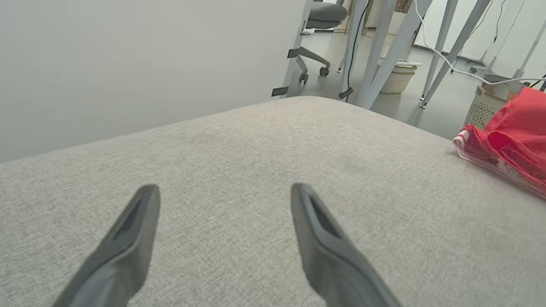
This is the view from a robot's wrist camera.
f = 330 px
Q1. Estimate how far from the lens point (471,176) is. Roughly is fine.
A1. Roughly 0.40m.

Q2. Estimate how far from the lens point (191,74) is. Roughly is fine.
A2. Roughly 0.60m.

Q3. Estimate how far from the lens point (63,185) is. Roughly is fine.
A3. Roughly 0.21m.

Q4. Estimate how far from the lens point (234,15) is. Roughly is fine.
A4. Roughly 0.62m.

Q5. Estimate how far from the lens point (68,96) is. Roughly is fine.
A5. Roughly 0.43m.

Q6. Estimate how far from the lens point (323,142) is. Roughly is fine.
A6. Roughly 0.38m.

